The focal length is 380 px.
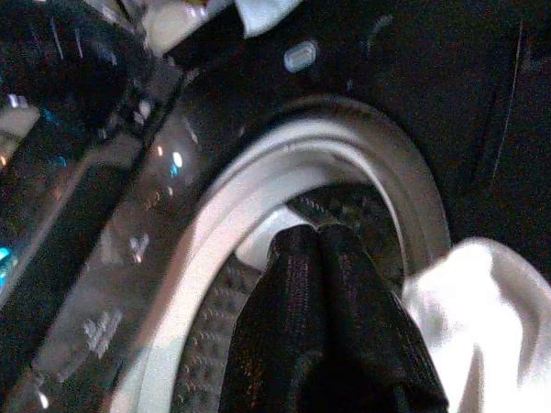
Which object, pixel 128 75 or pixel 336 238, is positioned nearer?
pixel 336 238

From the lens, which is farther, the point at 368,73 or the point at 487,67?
the point at 368,73

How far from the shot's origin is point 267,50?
0.356m

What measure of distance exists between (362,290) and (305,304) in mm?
11

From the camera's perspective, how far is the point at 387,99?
28.2 cm

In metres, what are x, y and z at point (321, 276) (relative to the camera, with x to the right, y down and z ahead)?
(0.009, 0.014, 0.073)

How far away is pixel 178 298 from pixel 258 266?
0.130 meters

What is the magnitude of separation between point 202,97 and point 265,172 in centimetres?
12.1

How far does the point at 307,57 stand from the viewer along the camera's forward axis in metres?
0.337

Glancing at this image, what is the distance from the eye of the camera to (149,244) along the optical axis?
427mm

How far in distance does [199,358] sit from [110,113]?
368 millimetres

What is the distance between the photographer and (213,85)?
417 millimetres

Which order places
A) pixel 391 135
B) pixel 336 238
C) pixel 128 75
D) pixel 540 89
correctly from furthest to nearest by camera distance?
pixel 128 75 > pixel 391 135 > pixel 540 89 > pixel 336 238

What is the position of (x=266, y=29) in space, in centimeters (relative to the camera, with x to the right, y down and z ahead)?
(-0.8, -16.2, 33.8)

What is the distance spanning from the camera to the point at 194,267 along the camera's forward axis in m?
0.530

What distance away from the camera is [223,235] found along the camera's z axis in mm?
533

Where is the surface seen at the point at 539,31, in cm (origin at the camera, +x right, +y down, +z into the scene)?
(13.1, -8.7, 17.9)

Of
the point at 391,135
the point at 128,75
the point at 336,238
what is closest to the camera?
the point at 336,238

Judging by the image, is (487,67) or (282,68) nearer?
(487,67)

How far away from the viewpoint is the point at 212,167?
0.449 metres

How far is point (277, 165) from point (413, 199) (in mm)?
228

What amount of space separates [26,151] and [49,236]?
83 mm

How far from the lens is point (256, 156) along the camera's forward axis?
0.463 metres
